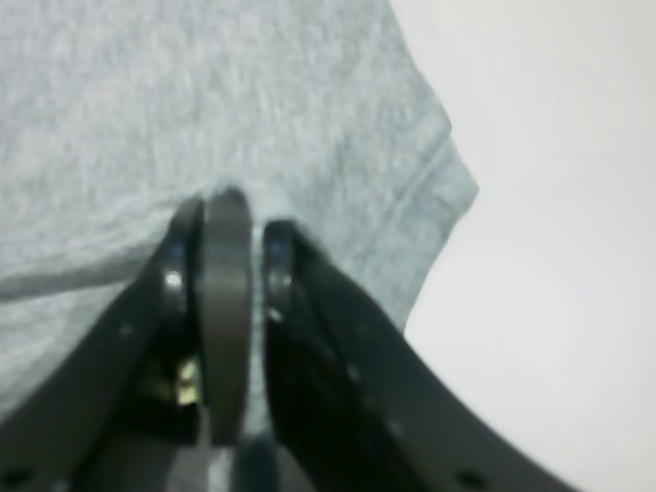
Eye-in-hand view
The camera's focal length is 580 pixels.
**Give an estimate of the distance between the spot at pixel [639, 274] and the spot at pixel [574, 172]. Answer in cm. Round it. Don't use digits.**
Four centimetres

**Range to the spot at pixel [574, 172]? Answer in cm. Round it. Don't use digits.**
Twenty centimetres

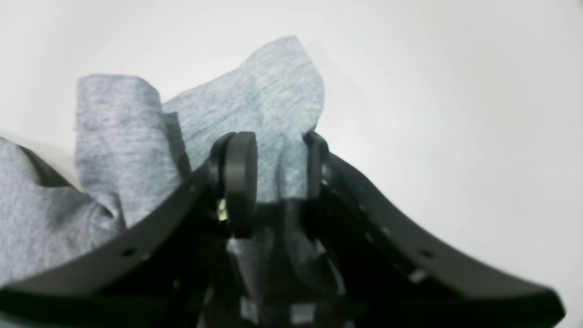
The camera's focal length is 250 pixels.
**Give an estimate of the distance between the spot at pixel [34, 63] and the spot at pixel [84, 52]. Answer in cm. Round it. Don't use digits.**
Three centimetres

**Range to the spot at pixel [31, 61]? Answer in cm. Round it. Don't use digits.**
Fourteen centimetres

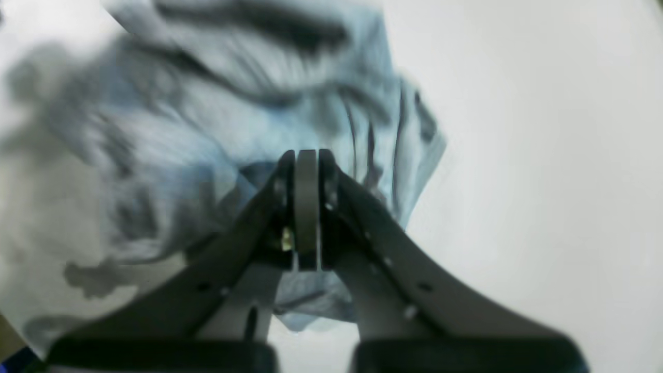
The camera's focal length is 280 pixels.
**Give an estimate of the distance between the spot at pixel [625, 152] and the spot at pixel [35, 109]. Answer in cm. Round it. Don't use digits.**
Forty-five centimetres

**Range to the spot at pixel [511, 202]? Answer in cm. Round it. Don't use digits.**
Twenty-three centimetres

